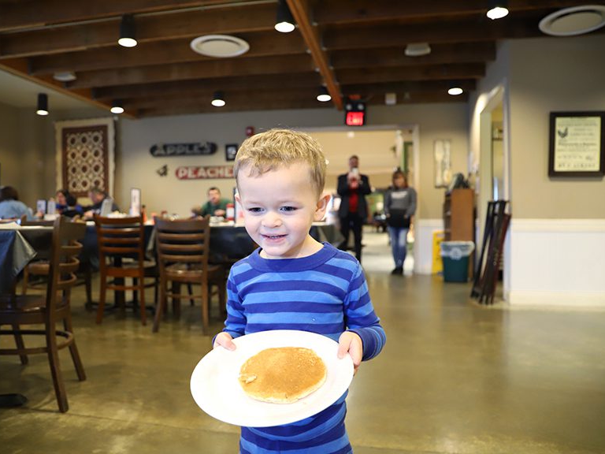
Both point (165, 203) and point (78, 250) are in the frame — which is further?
point (165, 203)

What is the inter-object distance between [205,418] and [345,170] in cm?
1837

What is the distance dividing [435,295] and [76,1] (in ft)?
14.7

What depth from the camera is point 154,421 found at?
6.39 ft

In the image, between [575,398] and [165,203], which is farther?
[165,203]

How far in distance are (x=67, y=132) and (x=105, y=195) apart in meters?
1.96

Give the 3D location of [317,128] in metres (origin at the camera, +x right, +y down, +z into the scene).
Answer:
(0.24, -1.60, 7.48)

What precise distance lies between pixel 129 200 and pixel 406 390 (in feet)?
22.7

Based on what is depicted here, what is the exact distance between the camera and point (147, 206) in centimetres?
806

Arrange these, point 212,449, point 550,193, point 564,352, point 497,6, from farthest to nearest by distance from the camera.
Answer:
point 550,193 > point 497,6 > point 564,352 > point 212,449

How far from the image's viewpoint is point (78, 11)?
403cm

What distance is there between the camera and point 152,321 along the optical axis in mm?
3810

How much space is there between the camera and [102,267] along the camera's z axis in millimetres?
3775

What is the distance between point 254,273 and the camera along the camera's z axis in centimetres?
95

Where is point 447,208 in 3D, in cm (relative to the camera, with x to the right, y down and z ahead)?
(213, -27, 677)

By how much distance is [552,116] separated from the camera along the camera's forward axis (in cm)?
447

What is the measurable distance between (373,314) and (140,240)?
10.2ft

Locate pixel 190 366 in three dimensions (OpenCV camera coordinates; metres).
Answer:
(-0.65, 0.81, 2.65)

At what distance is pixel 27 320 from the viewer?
78.5 inches

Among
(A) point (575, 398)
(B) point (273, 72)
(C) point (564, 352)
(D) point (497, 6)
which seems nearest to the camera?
(A) point (575, 398)

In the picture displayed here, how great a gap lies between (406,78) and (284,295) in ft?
18.0

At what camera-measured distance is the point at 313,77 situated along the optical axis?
599 centimetres

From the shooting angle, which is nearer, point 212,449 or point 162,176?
point 212,449
